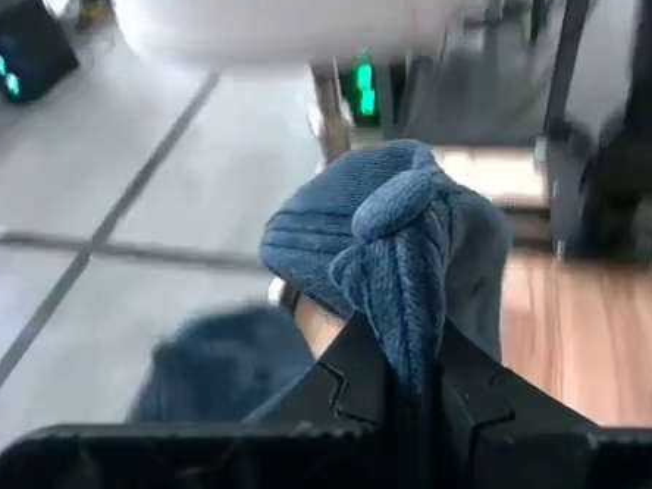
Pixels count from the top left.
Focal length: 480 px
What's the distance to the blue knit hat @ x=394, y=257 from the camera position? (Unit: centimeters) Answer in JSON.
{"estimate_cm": 9.2}

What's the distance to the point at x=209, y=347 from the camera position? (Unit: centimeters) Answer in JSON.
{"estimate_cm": 31.5}

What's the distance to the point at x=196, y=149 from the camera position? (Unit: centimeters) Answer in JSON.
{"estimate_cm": 241.9}

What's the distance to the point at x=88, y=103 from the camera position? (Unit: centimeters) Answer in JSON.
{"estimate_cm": 293.1}

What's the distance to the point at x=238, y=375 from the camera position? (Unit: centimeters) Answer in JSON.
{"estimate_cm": 30.2}

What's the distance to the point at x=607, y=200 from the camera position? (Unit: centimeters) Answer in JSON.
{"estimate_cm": 52.0}

